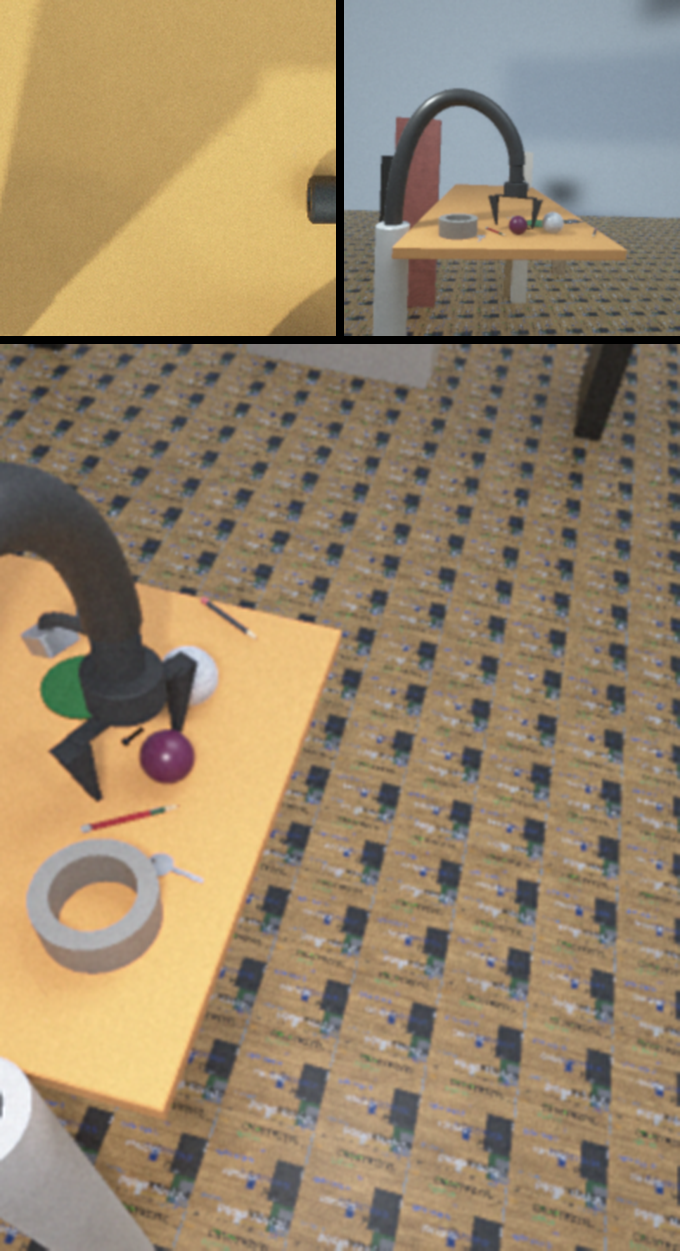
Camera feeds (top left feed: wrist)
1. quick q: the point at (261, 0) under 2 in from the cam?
no
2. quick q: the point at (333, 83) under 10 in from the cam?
yes
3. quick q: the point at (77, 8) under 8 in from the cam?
yes
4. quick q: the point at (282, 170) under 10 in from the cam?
yes
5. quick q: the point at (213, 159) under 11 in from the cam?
yes
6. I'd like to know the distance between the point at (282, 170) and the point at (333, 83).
about 0.019 m
